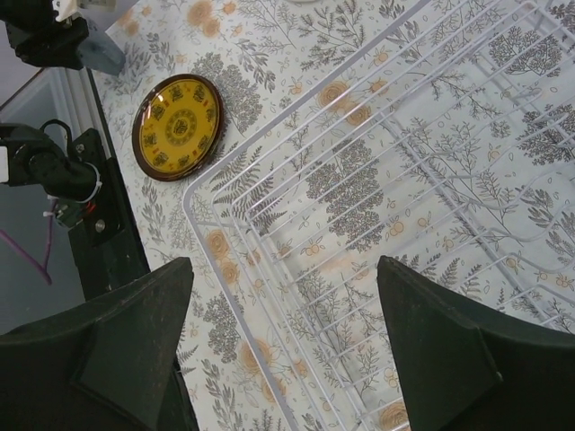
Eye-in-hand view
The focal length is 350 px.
distance the spot at pixel (x=313, y=102) to the spot at pixel (x=432, y=344) (centimetres): 39
distance the spot at pixel (x=92, y=163) to the spot at pixel (x=104, y=415) (centimetres): 58
distance the spot at pixel (x=190, y=360) to the spot at pixel (x=404, y=268) (centimetres): 40
the spot at pixel (x=313, y=102) distance to camera (centimetres): 44
the spot at pixel (x=92, y=163)-the spot at pixel (x=404, y=268) closer to camera: spot at pixel (x=404, y=268)
the spot at pixel (x=190, y=360) z distance from camera (centimetres): 45
depth of the spot at pixel (x=342, y=313) (centimetres): 38
